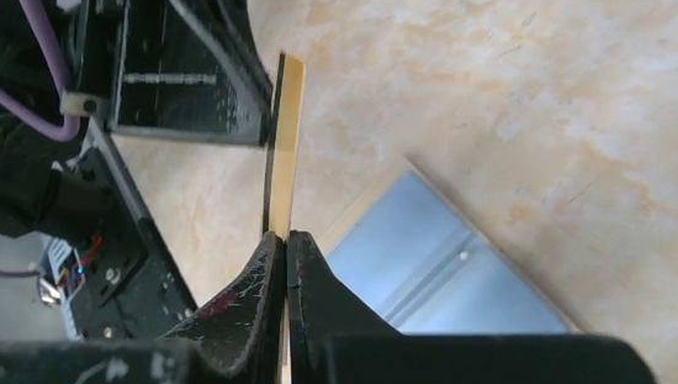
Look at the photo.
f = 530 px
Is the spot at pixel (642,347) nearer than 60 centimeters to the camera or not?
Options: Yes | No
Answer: Yes
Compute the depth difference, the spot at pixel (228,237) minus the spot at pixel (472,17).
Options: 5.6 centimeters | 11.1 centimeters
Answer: 5.6 centimeters
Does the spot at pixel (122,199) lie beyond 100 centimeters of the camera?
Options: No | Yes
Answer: No
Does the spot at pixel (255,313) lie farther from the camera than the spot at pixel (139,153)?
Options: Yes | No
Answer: No
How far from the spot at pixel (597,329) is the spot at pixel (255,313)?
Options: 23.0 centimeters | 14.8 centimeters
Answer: 23.0 centimeters
